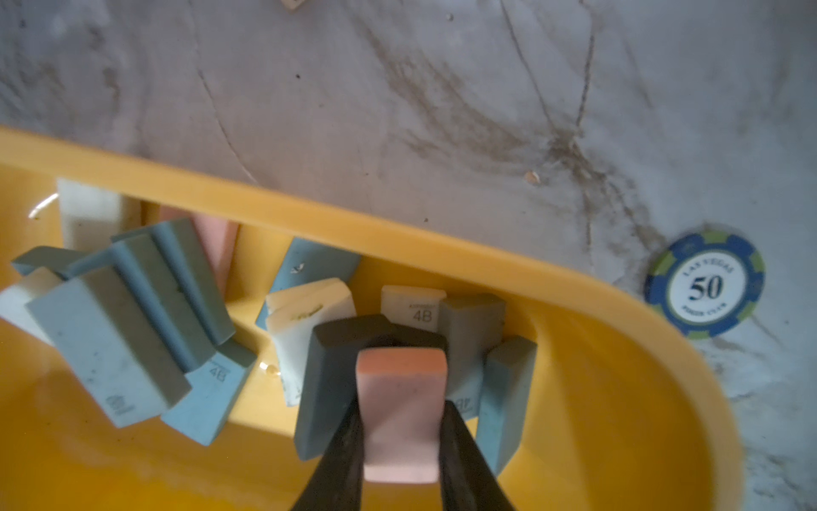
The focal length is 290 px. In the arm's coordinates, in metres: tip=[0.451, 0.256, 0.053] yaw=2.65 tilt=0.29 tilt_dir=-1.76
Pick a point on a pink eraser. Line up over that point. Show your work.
Pink eraser: pixel (401, 411)
Where the gripper would land: (404, 418)
Gap right in the picture ≈ 0.000 m
Gap up in the picture ≈ 0.010 m
Picture right, in the arm's axes = (cos(yaw), sin(yaw)) = (cos(2.65), sin(2.65)) = (-0.882, 0.472)
Picture up, in the arm's axes = (-sin(yaw), cos(yaw)) = (-0.472, -0.882)
Move = gap right × picture right + gap up × picture up = 0.000 × (-0.882, 0.472) + 0.010 × (-0.472, -0.882) = (-0.005, -0.009) m
New position = tip + move = (0.451, 0.256) + (-0.005, -0.009) = (0.446, 0.247) m
Length of the move = √((-0.005)² + (-0.009)²) = 0.010 m
Already lined up (within 0.02 m)? 0.010 < 0.02, so yes
